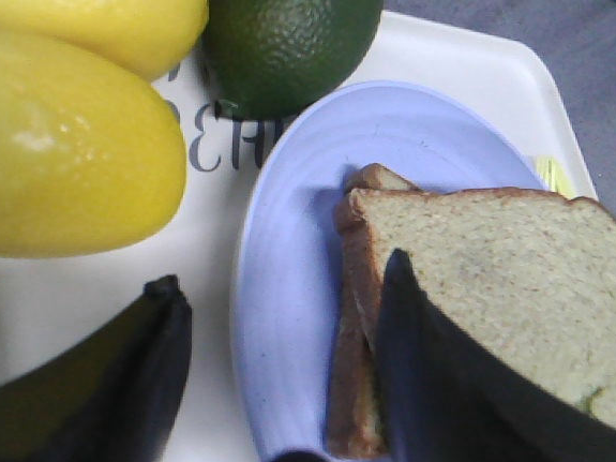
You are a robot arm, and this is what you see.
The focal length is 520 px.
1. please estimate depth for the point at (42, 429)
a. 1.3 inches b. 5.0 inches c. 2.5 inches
c
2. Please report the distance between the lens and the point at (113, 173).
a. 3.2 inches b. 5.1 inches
b
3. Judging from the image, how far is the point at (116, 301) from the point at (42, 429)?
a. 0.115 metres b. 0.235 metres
a
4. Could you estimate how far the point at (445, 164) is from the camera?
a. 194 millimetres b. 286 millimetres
b
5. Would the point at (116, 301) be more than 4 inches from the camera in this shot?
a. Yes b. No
a
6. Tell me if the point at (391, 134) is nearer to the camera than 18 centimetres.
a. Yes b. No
b
